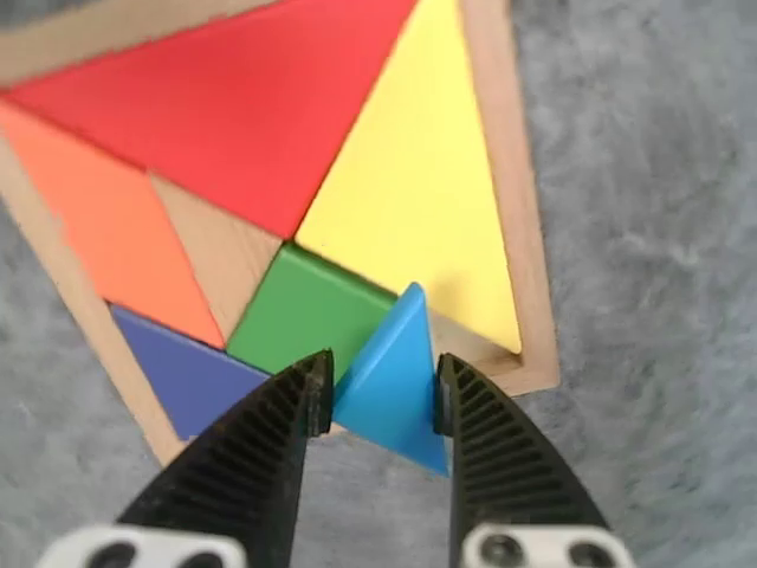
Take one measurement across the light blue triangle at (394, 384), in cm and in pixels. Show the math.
True span ≈ 2.2 cm
Edges: (335, 393), (434, 379)
Apparent span = sqrt((434 - 335)^2 + (393 - 379)^2) = 100 px
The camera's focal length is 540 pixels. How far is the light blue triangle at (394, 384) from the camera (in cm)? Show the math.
Distance = focal length * true span / apparent span = 540 * 2.2 / 100 = 11.9 cm
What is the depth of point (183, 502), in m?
0.082
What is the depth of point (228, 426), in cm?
9.7
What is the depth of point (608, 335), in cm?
16.6
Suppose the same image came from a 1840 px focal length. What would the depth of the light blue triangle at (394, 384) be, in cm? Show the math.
Distance = focal length * true span / apparent span = 1840 * 2.2 / 100 = 40.5 cm
